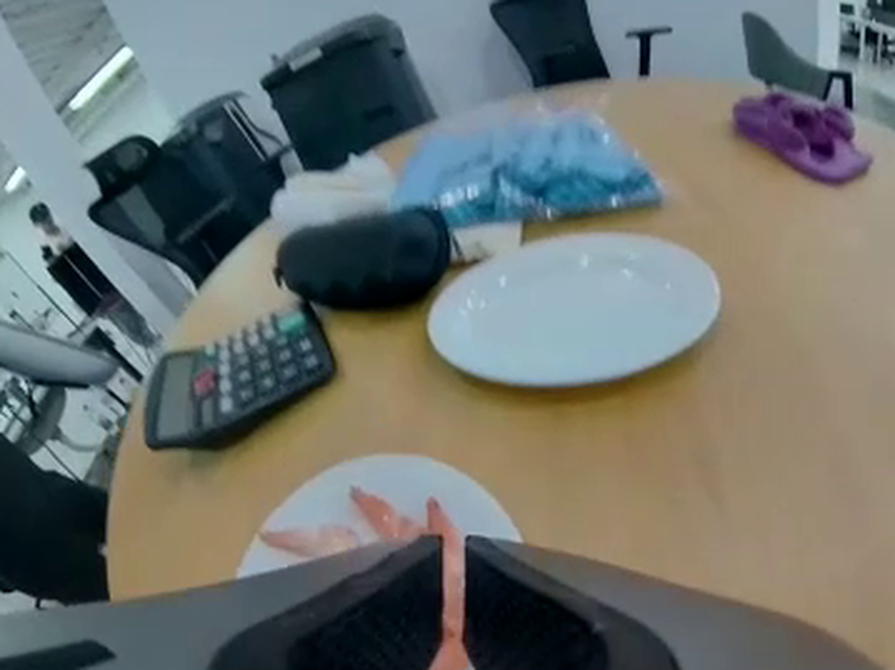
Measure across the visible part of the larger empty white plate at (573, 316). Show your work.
Actual size ≈ 17.8 cm
Edges: (427, 332), (722, 290)
Size in pixels = √((722 − 427)² + (332 − 290)²) = 298 px
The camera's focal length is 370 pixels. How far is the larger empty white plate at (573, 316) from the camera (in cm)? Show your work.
Depth = focal length × actual size ÷ size in pixels = 370 × 17.8 ÷ 298 = 22.1 cm
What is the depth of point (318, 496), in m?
0.181
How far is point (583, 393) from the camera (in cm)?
19.0
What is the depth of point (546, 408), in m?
0.191
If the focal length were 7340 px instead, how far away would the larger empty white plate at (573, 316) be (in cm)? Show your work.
Depth = focal length × actual size ÷ size in pixels = 7340 × 17.8 ÷ 298 = 438.4 cm
